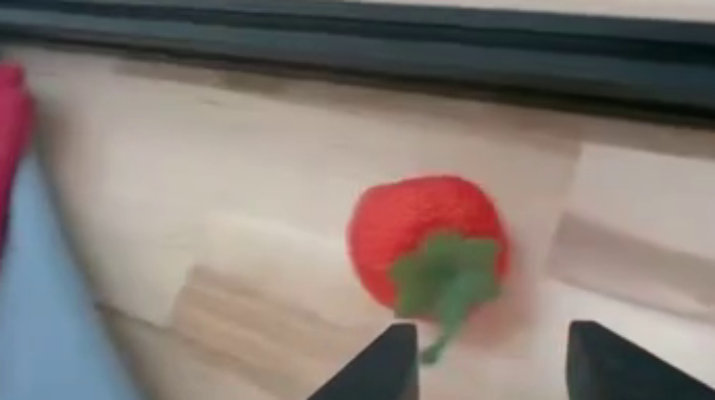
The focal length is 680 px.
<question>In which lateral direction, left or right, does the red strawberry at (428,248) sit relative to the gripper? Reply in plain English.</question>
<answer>Relative to the gripper, the red strawberry at (428,248) is on the left.</answer>
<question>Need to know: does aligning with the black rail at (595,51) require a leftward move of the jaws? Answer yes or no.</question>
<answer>no</answer>
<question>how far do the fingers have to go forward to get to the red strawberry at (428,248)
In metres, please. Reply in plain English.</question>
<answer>Depth-wise, along the approach, the red strawberry at (428,248) lies in front of the fingers by 0.048 metres.</answer>
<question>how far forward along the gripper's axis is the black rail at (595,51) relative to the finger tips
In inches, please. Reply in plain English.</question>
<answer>To be level with the black rail at (595,51), the gripper must still advance 3.2 inches.</answer>
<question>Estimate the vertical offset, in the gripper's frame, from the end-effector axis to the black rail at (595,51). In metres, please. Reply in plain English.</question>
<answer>The gripper's vertical error to the black rail at (595,51), expressed in its own frame, is 0.038 metres up.</answer>
